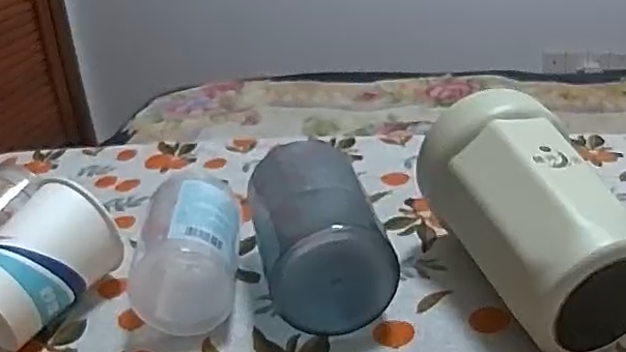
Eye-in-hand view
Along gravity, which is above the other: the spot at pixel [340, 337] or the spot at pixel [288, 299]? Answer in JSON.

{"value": "spot at pixel [288, 299]"}

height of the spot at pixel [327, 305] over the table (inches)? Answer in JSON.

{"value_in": 0.8}

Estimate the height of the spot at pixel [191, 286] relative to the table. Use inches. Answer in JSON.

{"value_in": 1.2}

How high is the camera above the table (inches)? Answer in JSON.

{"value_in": 8.2}

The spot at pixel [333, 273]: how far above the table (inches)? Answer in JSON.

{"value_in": 1.5}

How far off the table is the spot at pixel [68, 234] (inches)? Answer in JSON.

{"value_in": 2.0}

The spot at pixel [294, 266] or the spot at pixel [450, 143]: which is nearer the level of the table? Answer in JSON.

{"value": "spot at pixel [294, 266]"}

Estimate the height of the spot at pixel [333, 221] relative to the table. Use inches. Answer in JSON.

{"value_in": 2.3}

